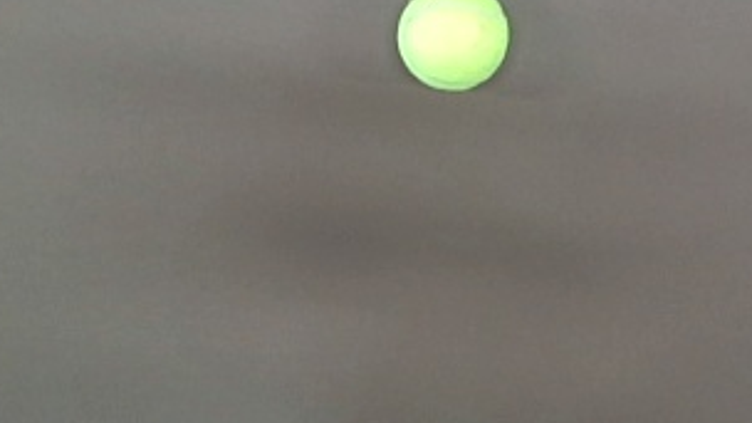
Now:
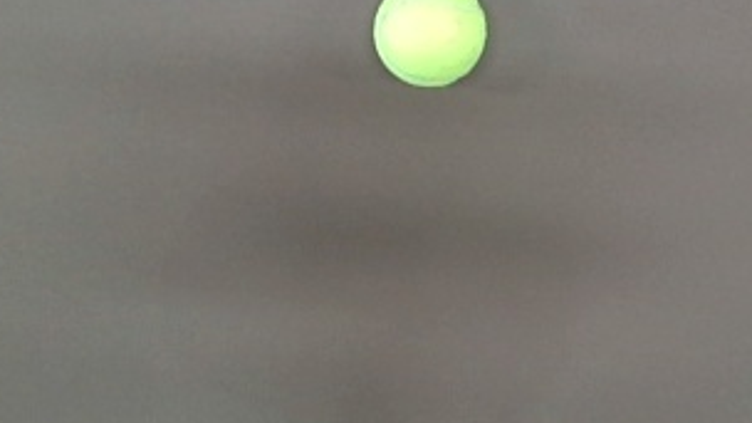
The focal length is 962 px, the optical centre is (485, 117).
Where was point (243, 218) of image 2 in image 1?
[259, 216]
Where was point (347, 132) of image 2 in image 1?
[366, 133]
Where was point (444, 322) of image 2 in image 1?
[454, 325]
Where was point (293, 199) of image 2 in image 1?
[309, 198]
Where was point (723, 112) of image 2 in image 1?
[737, 124]
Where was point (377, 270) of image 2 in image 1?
[390, 271]
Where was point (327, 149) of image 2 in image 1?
[345, 150]
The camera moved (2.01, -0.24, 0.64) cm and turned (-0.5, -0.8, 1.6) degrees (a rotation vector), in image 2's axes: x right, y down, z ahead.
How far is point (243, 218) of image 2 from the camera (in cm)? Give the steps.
In image 1: (259, 216)
Lens distortion: small
Without the rotation = (259, 216) rotated by (0.5, 0.8, -1.6) degrees = (276, 213)
Disparity in x = 276 - 243 = 33 px
Pixels from centre = 276 - 485 = -209 px
Depth = (focal length * move right - pixels from centre * move ahead) / disparity = (962 * 2.01 - (-209) * 0.64) / 33 = (1933.62 - (-133.76)) / 33 = 2067.38 / 33 = 62.6 cm
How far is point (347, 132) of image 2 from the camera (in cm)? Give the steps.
In image 1: (366, 133)
Lens distortion: small
Without the rotation = (366, 133) rotated by (0.5, 0.8, -1.6) degrees = (380, 128)
Disparity in x = 380 - 347 = 33 px
Pixels from centre = 380 - 485 = -105 px
Depth = (focal length * move right - pixels from centre * move ahead) / disparity = (962 * 2.01 - (-105) * 0.64) / 33 = (1933.62 - (-67.2)) / 33 = 2000.82 / 33 = 60.6 cm
